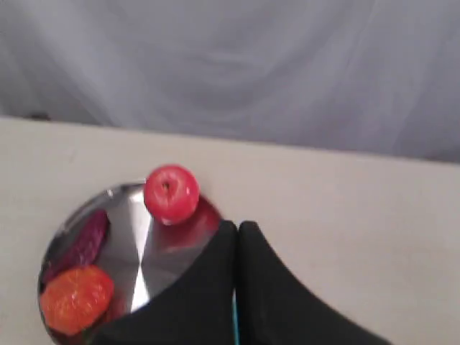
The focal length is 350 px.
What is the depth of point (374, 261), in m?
0.530
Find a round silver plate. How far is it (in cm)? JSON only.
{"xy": [144, 254], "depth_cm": 53.0}
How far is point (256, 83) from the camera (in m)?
1.038
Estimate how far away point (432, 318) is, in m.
0.481
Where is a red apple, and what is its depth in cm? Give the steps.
Position in the image: (171, 190)
Endpoints: (171, 164), (171, 224)
Size in pixels = 224 - 164 = 60 px
Physical size ≈ 8.7 cm
Depth = focal length * physical size / size in pixels = 350 * 8.7 / 60 = 50.7 cm
